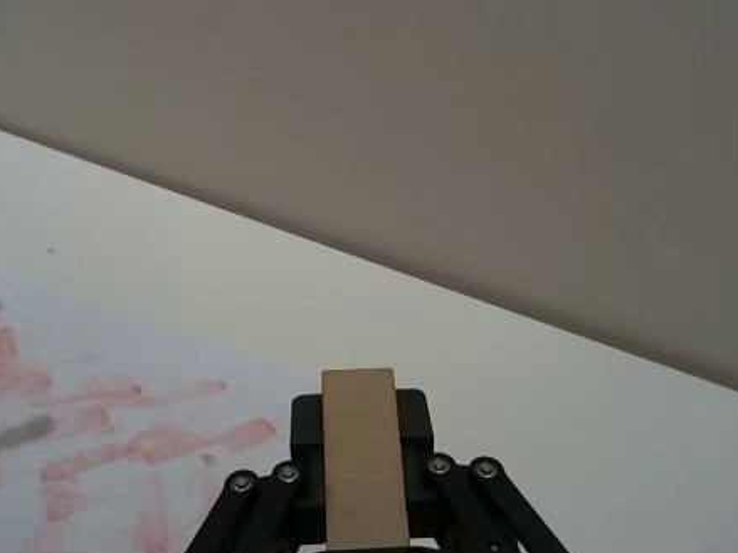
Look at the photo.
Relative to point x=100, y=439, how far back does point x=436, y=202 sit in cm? Point x=436, y=202 sits deeper in the scene than point x=100, y=439, by 7.9 centimeters.
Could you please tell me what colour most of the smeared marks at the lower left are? Pinkish red
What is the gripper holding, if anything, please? The gripper appears to be holding a flat, light brown wooden block.
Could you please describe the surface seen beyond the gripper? There is a plain white surface with a straight edge, next to a plain greyish-brown area.
